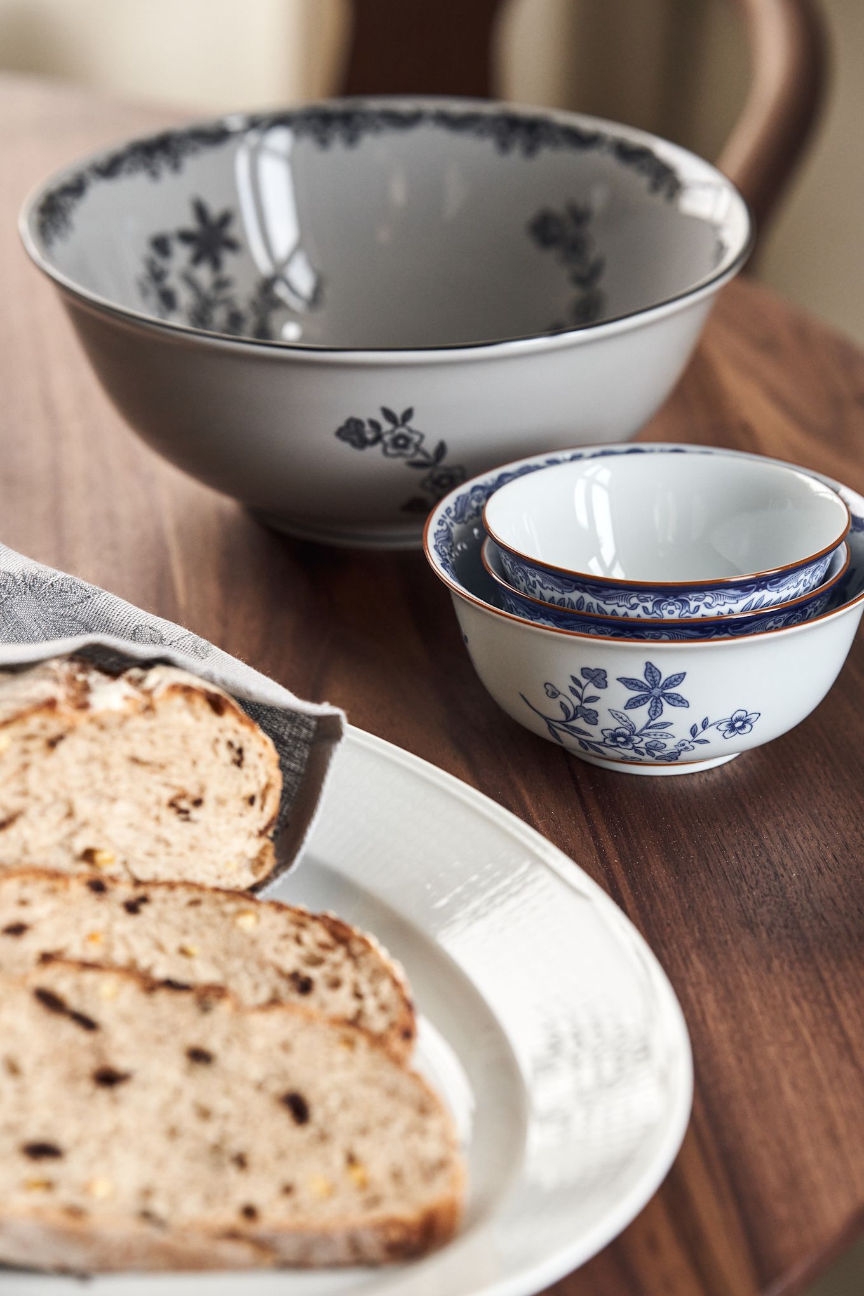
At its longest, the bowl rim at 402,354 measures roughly 238 millimeters.
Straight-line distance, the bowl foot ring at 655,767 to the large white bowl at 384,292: 301 millimeters.
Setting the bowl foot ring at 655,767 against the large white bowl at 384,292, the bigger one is the large white bowl.
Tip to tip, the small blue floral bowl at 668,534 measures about 110 millimeters.
